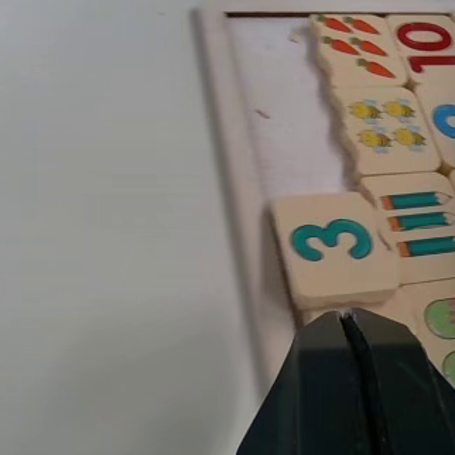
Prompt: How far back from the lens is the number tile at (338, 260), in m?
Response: Roughly 0.149 metres from the viewpoint.

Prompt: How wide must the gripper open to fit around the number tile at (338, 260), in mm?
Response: I'd put it at 29 millimetres.

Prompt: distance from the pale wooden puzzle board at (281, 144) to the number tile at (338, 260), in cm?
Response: Looks like 4.4 centimetres.

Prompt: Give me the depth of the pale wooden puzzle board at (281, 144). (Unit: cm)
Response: Around 17.0 centimetres.

